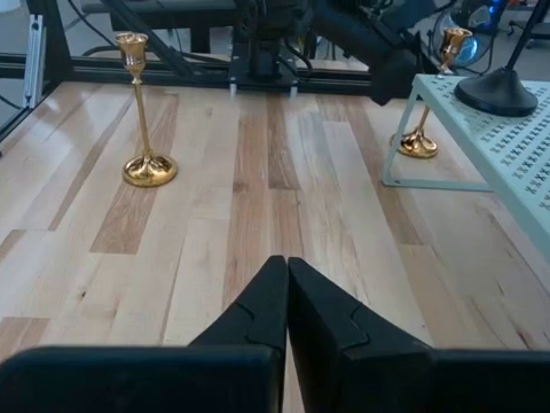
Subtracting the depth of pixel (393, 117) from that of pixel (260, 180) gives -163 mm.
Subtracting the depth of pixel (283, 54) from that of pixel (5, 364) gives -631 mm.
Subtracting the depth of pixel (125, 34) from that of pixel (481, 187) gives 123 mm.
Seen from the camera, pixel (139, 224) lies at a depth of 386 mm.
